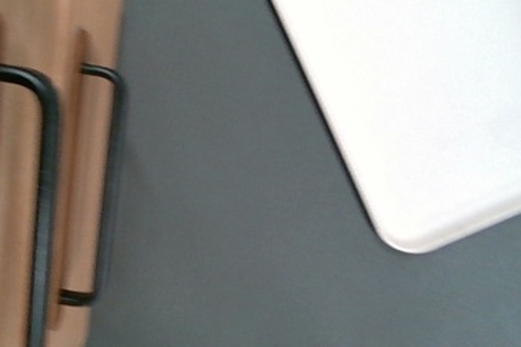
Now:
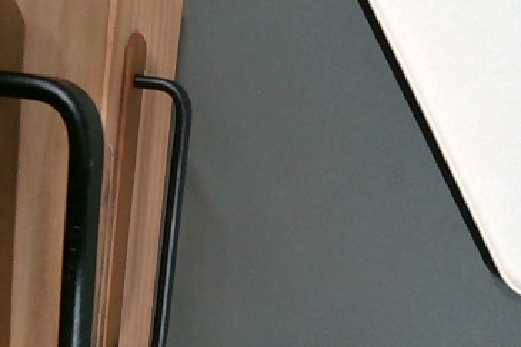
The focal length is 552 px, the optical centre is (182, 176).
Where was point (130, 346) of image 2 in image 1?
[77, 287]
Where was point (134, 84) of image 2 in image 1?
[81, 72]
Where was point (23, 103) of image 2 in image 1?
[2, 86]
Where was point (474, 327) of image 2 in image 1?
[358, 275]
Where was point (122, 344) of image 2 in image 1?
[70, 286]
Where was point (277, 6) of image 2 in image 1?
[201, 7]
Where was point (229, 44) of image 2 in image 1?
[161, 38]
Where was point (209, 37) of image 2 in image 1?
[144, 32]
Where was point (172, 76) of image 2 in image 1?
[112, 64]
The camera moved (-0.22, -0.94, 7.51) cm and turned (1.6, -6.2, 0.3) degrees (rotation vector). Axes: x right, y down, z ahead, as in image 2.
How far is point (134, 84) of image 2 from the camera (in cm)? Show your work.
Match in image 1: (81, 72)
Lens distortion: small
Corrected for the turn = (81, 72) rotated by (-1.6, 6.2, -0.3) degrees = (142, 90)
Disparity in x = 142 - 134 = 8 px, too small to triangulate
Depth by eye ≈ 29.7 cm
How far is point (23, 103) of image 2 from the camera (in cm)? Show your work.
Match in image 1: (2, 86)
Lens distortion: small
Corrected for the turn = (2, 86) rotated by (-1.6, 6.2, -0.3) degrees = (66, 105)
Disparity in x = 66 - 23 = 43 px
Pixels from centre = 66 - 182 = -116 px
Depth = (focal length * move right - pixels from centre * move ahead) / disparity = (552 * (-0.22) - (-116) * 7.51) / 43 = (-121.44 - (-871.16)) / 43 = 749.72 / 43 = 17.4 cm
